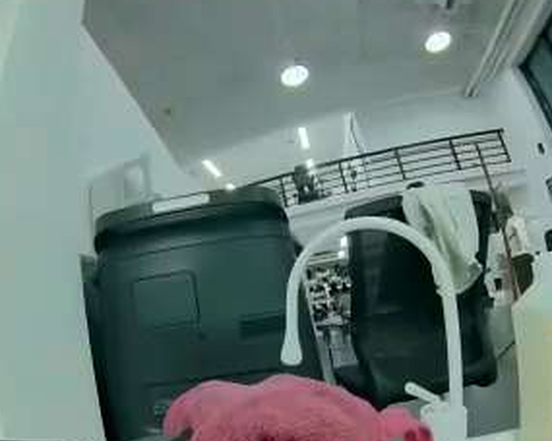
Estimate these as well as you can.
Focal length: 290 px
I'd like the distance from the camera to point column 460, row 130.
Answer: 6.18 meters.
How far are point column 130, row 58 and point column 223, row 436 from each other?
Answer: 5.95 meters.
What distance separates point column 221, row 291 from point column 190, row 113?
Answer: 6.26 meters.
How far does the camera sit from point column 190, row 113?
Answer: 6.15 meters.
